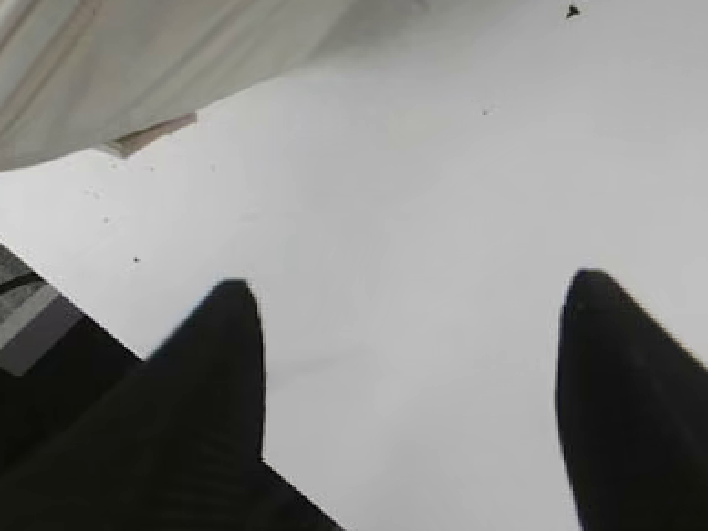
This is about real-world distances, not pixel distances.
Distance (pixel [588, 241], pixel [559, 159]): 2.6 centimeters.
pixel [559, 159] camera distance: 25.5 centimeters.
pixel [588, 241] z distance from camera: 26.0 centimeters.
nearest pick (pixel [103, 239], pixel [61, 110]): Pixel [61, 110].
camera-nearest of pixel [657, 126] and pixel [309, 354]: Pixel [657, 126].
